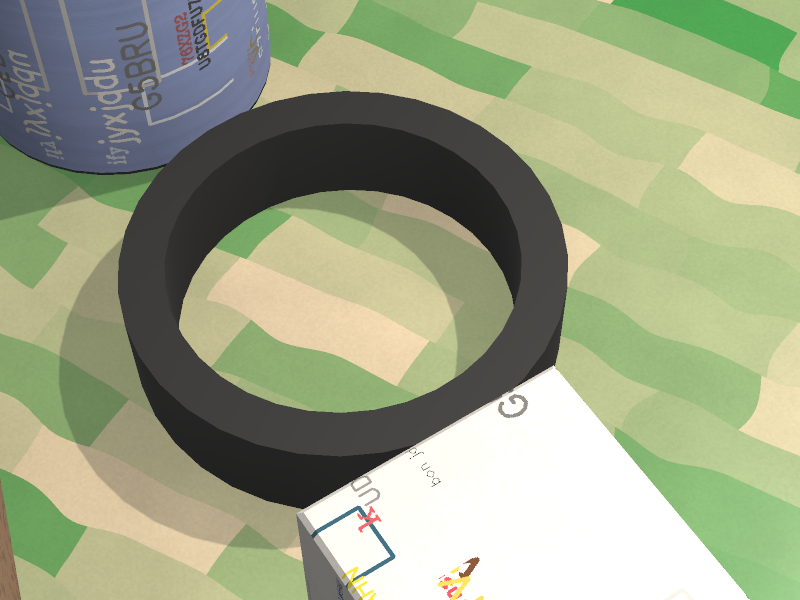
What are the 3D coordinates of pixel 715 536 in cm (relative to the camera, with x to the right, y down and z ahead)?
(6.5, 4.9, 31.8)

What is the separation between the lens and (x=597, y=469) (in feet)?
0.710

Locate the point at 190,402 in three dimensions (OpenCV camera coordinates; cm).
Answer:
(-4.2, 2.0, 30.9)

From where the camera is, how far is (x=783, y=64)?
1.287 feet

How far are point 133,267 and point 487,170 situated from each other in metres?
0.080

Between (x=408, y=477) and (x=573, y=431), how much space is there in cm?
2.5

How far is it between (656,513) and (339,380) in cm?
13.7

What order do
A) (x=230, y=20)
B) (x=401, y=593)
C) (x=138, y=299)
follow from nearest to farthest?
(x=401, y=593) < (x=138, y=299) < (x=230, y=20)

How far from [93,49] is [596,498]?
0.172 metres

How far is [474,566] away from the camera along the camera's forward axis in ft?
0.683

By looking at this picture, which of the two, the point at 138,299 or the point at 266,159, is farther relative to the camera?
the point at 266,159

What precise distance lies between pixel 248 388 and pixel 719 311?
0.107 m

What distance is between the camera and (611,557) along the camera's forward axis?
20.9 cm

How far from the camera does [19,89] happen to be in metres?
0.349

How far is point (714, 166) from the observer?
0.374 metres

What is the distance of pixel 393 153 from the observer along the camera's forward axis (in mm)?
357

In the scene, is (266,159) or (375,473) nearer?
(375,473)

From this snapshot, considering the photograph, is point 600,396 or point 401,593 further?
point 600,396

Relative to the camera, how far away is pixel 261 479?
0.316 metres

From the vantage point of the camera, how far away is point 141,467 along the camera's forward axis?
0.328m

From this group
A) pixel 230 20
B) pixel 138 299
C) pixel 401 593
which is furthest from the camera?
pixel 230 20

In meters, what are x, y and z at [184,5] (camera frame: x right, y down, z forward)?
(-0.047, -0.064, 0.334)

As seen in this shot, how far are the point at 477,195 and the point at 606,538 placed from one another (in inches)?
5.92
